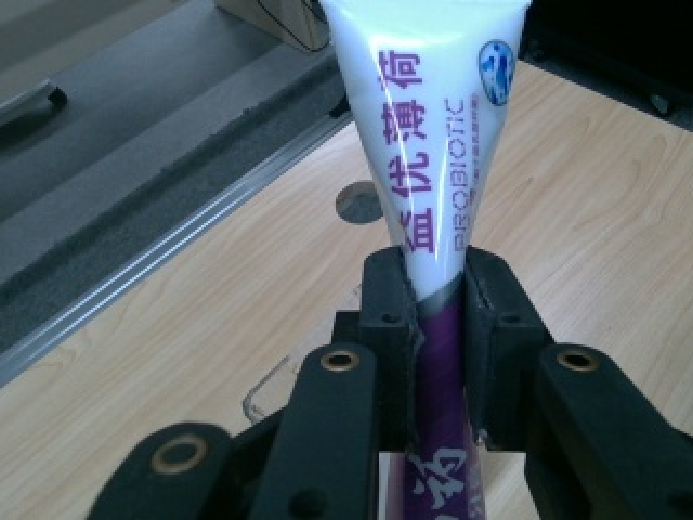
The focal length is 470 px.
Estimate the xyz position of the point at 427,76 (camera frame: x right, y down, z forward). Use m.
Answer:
(0.016, -0.035, 0.089)

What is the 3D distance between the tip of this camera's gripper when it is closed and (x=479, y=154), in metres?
0.036

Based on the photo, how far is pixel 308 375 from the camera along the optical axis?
69mm

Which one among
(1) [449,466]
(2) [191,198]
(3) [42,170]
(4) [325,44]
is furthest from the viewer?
(4) [325,44]

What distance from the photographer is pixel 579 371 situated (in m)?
0.067

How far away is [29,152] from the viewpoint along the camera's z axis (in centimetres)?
152.2

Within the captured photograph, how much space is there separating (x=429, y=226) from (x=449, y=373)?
1.16 inches

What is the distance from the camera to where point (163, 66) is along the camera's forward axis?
1673 mm

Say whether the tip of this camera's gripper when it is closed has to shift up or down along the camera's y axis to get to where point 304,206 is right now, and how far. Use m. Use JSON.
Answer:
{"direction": "up", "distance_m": 0.055}

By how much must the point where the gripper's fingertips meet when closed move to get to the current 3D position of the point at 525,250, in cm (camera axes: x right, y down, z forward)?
(12.2, -1.5, 24.7)

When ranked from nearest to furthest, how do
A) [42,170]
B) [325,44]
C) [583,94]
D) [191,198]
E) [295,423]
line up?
[295,423], [583,94], [191,198], [42,170], [325,44]

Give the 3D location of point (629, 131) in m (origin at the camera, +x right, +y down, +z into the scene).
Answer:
(0.259, -0.118, 0.409)

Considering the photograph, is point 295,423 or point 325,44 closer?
point 295,423

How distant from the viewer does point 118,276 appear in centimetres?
120.4

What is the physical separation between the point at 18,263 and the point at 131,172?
0.366 metres

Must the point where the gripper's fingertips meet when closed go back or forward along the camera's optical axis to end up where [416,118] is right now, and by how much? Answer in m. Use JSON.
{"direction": "back", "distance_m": 0.022}

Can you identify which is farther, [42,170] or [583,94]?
[42,170]

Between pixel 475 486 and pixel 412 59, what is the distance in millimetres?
84

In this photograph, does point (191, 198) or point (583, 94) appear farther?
point (191, 198)

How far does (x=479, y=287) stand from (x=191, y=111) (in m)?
1.577

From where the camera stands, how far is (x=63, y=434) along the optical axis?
0.344 metres

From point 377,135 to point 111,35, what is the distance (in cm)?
133.4

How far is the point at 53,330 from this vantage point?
1.145 meters

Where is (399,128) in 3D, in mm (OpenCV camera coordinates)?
(11, -26, 92)

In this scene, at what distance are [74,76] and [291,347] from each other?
1.793m

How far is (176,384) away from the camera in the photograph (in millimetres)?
350

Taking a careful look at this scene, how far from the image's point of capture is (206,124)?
1.460 metres
